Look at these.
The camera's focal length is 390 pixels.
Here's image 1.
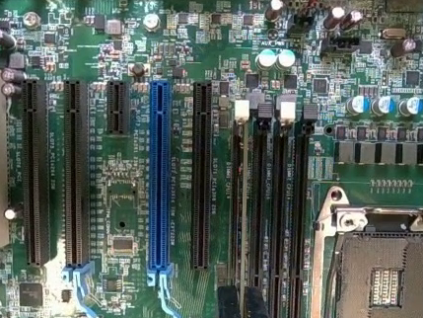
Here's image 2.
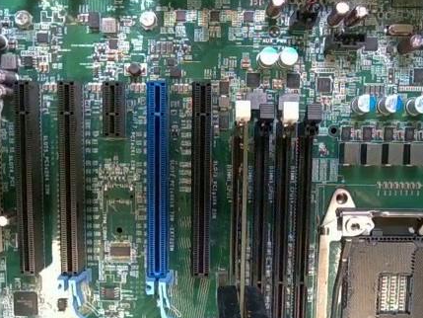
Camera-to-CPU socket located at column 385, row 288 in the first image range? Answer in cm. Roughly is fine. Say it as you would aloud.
nineteen centimetres
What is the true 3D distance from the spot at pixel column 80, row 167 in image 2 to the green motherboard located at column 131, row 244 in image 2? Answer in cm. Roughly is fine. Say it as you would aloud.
four centimetres
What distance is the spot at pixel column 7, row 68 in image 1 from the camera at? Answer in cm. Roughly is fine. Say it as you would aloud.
eighteen centimetres
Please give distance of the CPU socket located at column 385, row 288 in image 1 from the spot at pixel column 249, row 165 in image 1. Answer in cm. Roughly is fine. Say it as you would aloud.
nine centimetres
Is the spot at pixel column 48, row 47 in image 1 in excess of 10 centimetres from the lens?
yes
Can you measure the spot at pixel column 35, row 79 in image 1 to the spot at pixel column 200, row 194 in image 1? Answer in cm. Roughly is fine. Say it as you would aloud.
nine centimetres
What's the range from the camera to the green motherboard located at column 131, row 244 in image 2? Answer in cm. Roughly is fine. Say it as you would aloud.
nineteen centimetres
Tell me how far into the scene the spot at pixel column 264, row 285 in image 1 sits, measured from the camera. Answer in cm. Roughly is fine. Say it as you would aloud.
nineteen centimetres
